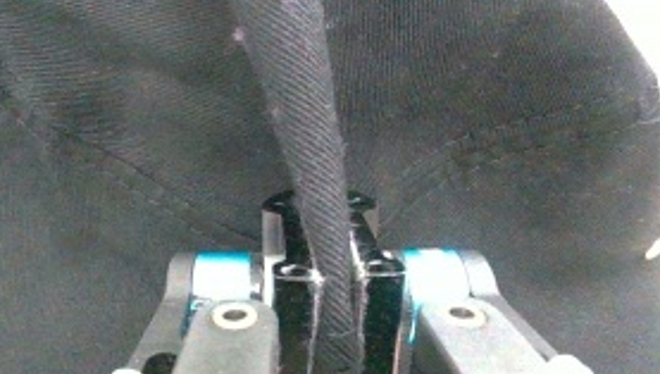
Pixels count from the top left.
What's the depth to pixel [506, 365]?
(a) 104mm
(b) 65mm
b
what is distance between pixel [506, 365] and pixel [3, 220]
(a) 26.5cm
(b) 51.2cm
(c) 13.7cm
c
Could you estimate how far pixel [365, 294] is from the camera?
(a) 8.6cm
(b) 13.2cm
a
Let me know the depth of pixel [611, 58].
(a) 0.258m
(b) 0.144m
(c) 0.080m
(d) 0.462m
b
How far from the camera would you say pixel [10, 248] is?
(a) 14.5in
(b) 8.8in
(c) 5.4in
c
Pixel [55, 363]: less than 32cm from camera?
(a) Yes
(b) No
a
